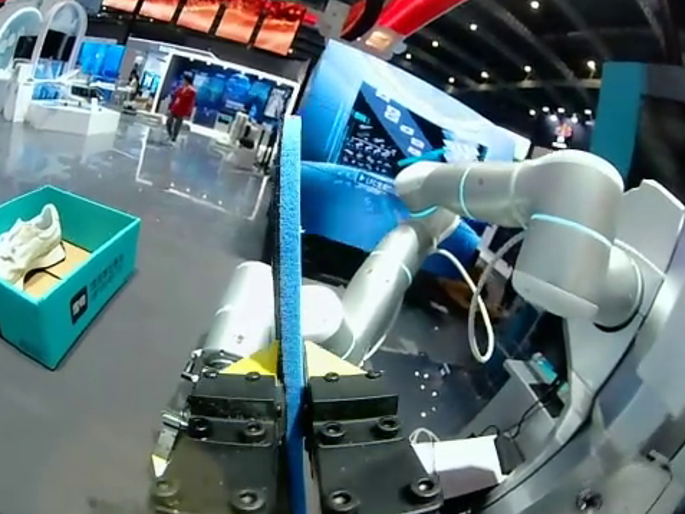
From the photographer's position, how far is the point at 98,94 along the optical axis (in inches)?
143.23

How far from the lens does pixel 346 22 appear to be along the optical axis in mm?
5225

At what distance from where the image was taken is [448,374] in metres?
2.129

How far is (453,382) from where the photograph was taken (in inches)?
80.39

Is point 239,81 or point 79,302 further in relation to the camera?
point 239,81

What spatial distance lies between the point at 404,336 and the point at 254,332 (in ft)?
7.100

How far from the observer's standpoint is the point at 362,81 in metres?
1.819

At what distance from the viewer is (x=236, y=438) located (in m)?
0.070

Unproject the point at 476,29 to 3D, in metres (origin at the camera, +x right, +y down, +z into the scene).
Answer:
(2.995, -4.588, 4.570)

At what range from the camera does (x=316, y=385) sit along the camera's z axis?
9.1 cm

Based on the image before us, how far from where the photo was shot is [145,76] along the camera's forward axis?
497.1 cm

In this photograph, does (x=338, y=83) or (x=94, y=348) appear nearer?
(x=94, y=348)

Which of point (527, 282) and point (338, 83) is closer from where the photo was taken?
point (527, 282)

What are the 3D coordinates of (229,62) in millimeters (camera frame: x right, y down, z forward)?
(-2499, -4448, 5569)

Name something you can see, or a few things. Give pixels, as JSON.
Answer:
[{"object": "insole", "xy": [287, 320]}]

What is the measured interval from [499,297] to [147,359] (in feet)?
12.547

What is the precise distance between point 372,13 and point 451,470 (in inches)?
253.58

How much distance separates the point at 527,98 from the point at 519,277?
26.633ft
